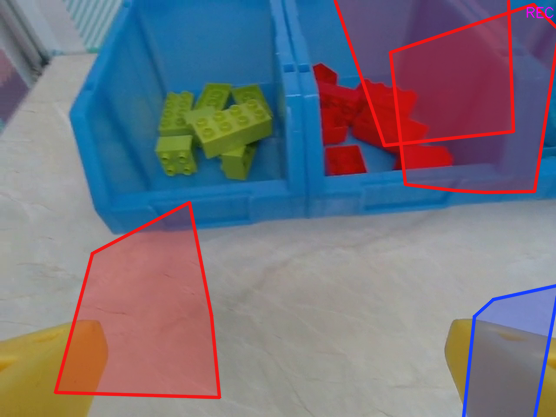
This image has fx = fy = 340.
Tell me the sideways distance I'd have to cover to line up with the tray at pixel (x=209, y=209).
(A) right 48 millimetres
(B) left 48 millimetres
B

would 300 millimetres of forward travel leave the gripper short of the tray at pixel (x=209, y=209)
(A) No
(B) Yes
A

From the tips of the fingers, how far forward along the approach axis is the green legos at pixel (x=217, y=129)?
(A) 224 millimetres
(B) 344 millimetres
A

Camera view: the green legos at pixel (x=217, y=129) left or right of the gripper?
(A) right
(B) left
B

